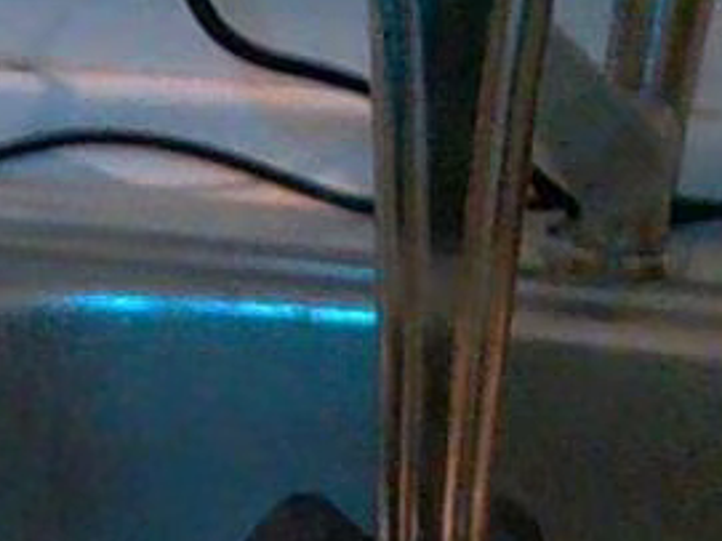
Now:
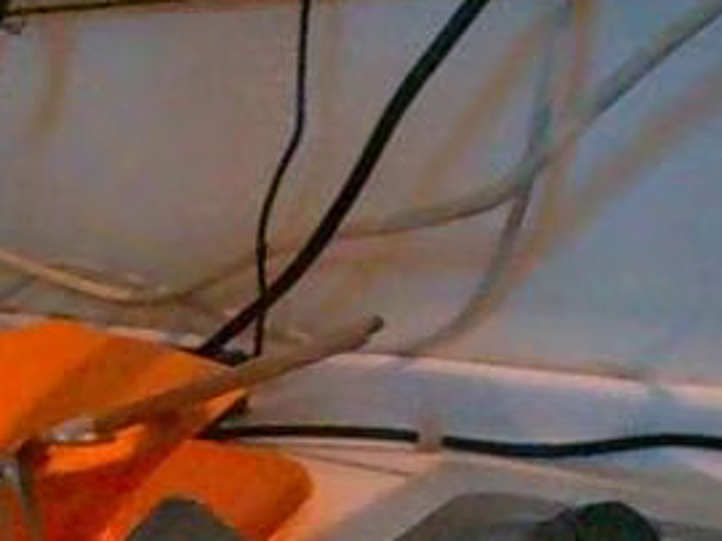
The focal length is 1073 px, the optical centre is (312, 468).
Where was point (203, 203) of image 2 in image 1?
out of view
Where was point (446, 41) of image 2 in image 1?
out of view
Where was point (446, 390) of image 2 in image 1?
out of view
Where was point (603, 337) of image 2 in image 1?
out of view
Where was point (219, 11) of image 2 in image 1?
out of view
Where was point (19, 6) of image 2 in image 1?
out of view
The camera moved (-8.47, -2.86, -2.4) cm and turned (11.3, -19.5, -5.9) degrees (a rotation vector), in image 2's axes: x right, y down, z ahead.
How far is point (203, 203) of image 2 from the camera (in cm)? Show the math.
Match in image 1: out of view, so can't triangulate
Depth ~ 50.0 cm
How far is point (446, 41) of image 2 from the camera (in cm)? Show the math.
Match in image 1: out of view, so can't triangulate
Depth ~ 36.5 cm
